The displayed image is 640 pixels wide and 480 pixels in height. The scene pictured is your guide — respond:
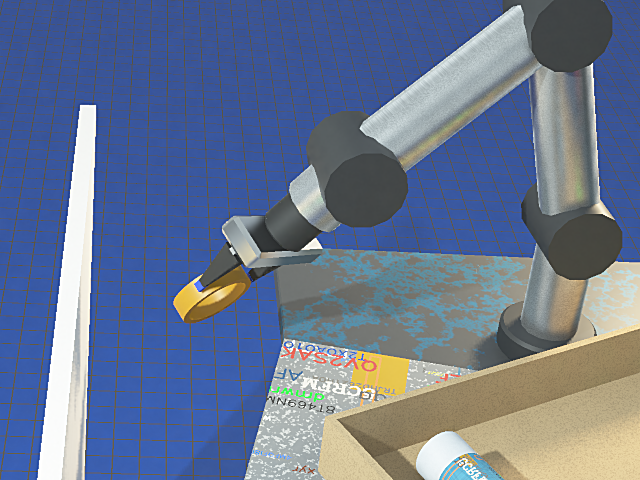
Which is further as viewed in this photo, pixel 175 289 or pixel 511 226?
pixel 511 226

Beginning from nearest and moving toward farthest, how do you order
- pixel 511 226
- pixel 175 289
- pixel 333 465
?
pixel 333 465 → pixel 175 289 → pixel 511 226

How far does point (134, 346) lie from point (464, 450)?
4.845ft

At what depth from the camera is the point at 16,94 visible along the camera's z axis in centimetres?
387.0

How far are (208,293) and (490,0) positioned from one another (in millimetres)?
3281

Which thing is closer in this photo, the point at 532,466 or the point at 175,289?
the point at 532,466

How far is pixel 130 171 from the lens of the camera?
3583mm

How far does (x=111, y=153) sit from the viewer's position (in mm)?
3650

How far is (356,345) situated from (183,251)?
1.490 metres

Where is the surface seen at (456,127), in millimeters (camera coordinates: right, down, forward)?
(149, -123, 1630)

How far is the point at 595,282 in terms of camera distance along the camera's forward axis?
2041 millimetres

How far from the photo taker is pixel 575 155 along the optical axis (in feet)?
5.592

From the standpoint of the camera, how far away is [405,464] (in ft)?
5.426

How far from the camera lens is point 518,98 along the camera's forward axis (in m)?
4.178

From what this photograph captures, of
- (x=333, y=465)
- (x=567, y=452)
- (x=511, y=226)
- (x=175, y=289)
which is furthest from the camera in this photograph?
(x=511, y=226)

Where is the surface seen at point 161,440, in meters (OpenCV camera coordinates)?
(-0.289, 0.366, 2.729)

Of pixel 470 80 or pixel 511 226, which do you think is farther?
pixel 511 226

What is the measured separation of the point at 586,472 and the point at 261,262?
1.424 ft

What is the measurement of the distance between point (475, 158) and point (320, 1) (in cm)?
104.6

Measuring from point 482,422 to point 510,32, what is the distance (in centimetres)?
45.2

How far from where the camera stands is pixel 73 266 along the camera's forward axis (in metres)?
1.585

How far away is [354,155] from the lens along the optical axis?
5.194 feet

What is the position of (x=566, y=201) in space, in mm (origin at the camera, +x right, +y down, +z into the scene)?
(287, -45, 1739)
